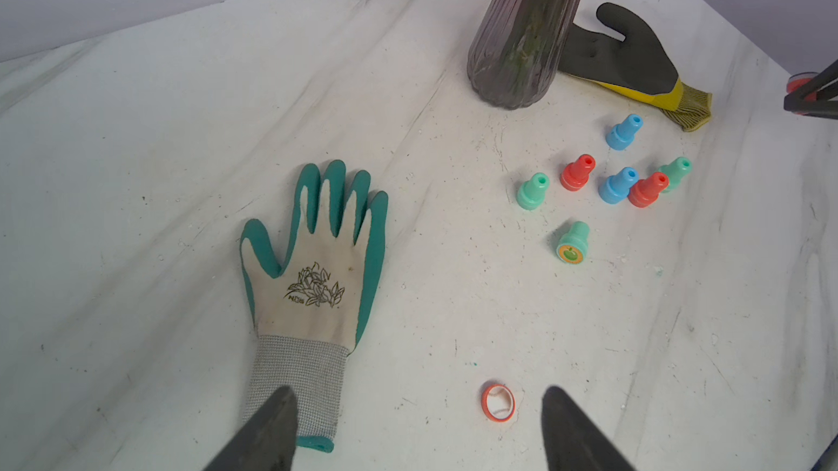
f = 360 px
from the fingertips, is the cap at (x=498, y=401) under 10 centimeters away
=> no
